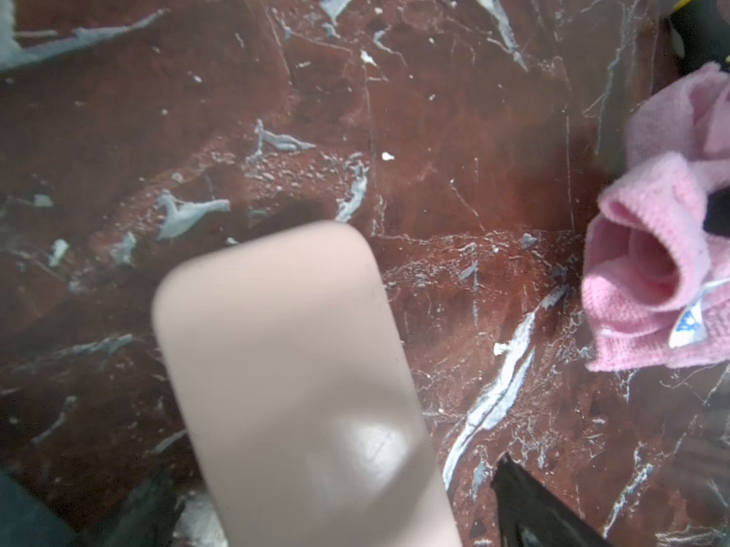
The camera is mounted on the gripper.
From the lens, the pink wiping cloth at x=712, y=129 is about 13.9 cm away.
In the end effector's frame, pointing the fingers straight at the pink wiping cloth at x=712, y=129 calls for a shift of 16.0 cm right and 8.3 cm up.
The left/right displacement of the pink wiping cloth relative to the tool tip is 16.0 cm right.
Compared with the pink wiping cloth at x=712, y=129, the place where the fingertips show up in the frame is lower.
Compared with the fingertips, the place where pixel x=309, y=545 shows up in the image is lower.
